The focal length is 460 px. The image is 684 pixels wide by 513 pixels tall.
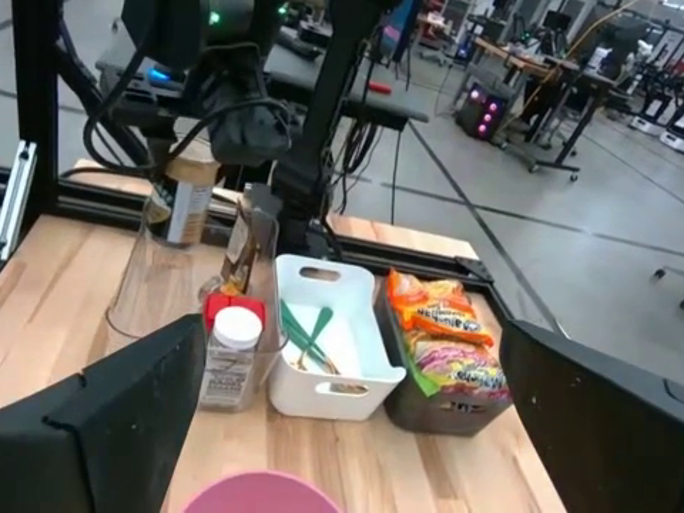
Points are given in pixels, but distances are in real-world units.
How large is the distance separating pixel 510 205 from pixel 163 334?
404.8 centimetres

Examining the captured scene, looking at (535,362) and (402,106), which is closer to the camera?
(535,362)

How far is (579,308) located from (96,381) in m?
3.133

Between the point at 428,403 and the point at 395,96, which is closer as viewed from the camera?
the point at 428,403

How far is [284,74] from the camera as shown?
109.0 centimetres

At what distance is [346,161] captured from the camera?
172.2 centimetres

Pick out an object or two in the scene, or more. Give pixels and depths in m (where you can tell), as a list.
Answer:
- clear bin (150, 285)
- white tray (335, 335): 0.626 m
- jar (185, 200): 0.448 m

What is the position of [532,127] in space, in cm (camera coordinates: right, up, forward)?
(210.2, 143.1, 527.6)

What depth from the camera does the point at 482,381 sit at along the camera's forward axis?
51.3 centimetres

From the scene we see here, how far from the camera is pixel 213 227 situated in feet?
2.224

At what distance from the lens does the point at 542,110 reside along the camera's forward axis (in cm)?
509.9

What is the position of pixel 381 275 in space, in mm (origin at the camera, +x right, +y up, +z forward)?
(65, -33, 796)

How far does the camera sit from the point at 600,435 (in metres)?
0.077

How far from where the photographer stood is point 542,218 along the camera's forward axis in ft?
12.597

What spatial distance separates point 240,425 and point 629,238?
174.39 inches

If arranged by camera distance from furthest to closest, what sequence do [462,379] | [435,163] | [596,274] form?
[435,163], [596,274], [462,379]

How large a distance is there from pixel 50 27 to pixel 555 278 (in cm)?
308.2

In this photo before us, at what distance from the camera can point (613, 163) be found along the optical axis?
575.5 cm
